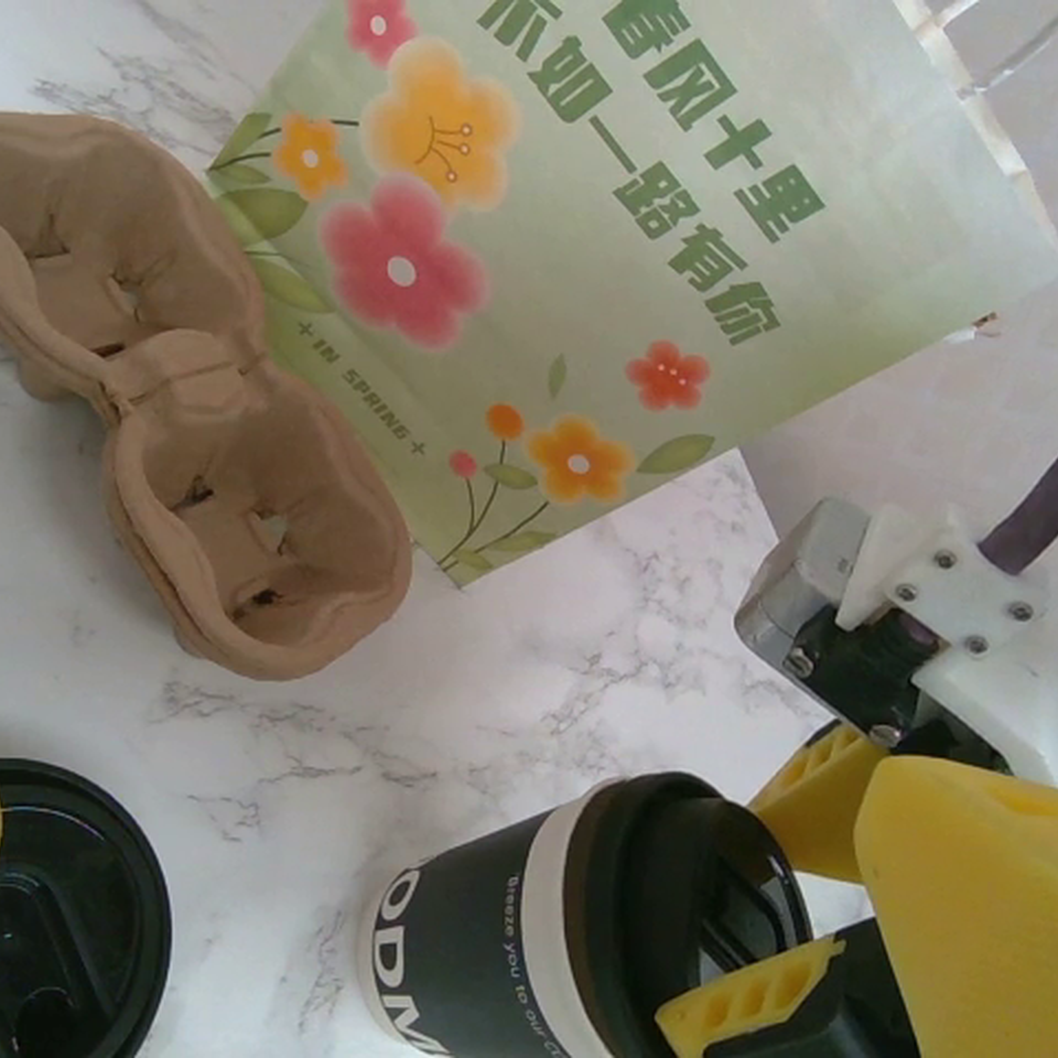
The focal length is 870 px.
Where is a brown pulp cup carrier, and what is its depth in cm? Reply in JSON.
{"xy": [102, 263], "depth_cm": 33.8}
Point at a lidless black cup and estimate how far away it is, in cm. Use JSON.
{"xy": [543, 942], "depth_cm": 23.1}
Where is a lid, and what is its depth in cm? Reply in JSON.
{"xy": [62, 970], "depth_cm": 20.0}
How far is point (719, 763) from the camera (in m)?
0.510
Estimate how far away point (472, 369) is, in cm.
34.4
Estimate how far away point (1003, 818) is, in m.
0.073
